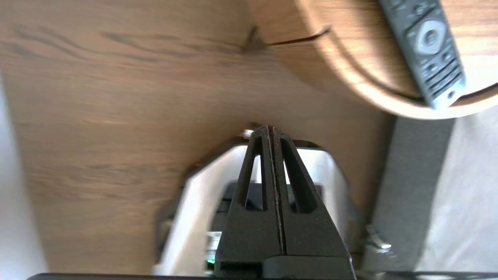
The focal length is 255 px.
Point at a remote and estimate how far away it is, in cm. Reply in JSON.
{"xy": [426, 47], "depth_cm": 23.4}
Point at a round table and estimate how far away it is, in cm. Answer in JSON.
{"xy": [342, 65], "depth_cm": 25.4}
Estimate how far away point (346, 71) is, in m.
0.26
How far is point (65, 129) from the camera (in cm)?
81.2
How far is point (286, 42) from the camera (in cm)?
30.0
